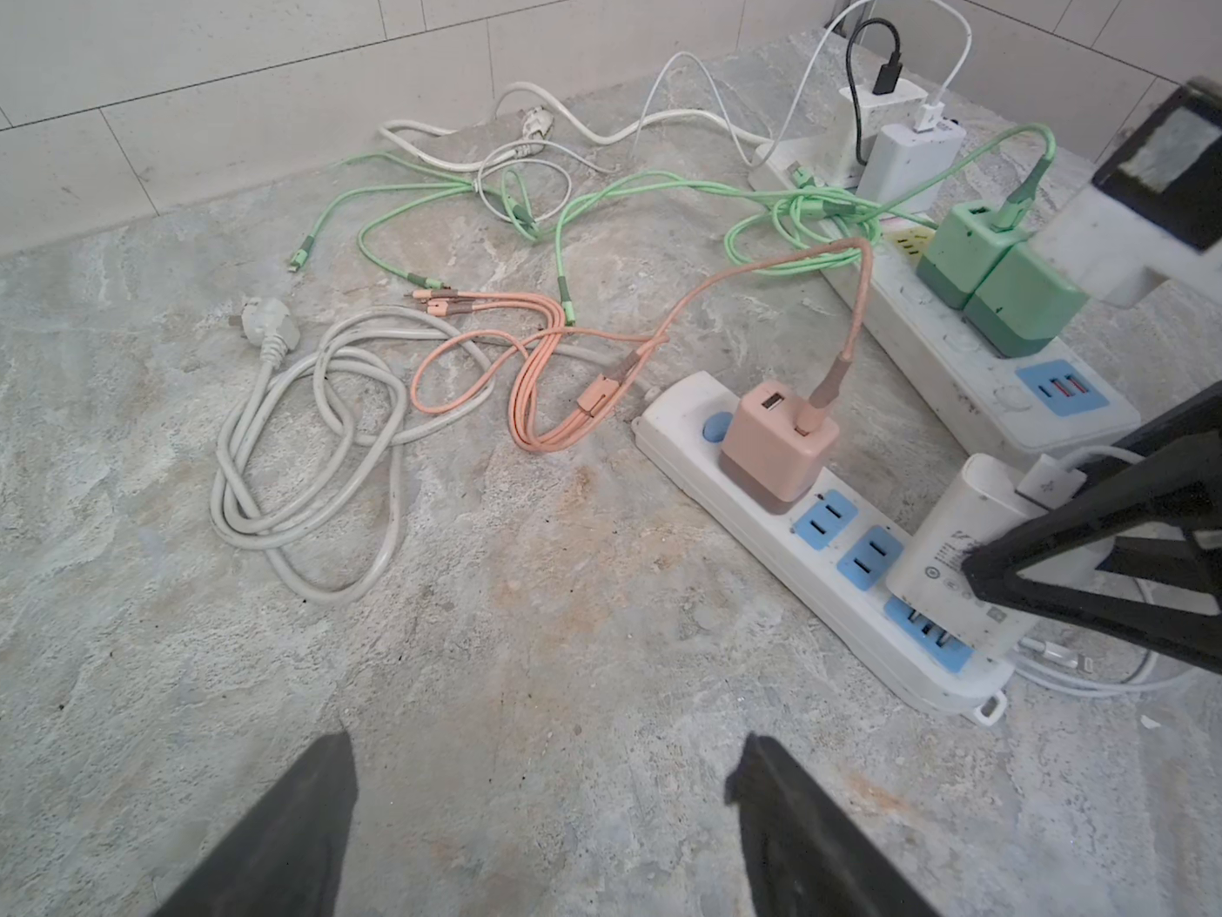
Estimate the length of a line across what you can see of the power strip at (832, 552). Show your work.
Real size ≈ 5.5 cm
Opposite edges: (794, 593), (875, 508)
Size in the image = √((875 − 794)² + (593 − 508)²) = 117 px
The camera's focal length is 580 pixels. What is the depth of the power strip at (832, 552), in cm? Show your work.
Depth = focal length × real size ÷ size in the image = 580 × 5.5 ÷ 117 = 27.3 cm
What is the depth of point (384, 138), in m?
0.549
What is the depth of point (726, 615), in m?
0.278
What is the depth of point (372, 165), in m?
0.520
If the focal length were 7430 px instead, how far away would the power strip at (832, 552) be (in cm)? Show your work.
Depth = focal length × real size ÷ size in the image = 7430 × 5.5 ÷ 117 = 349.3 cm
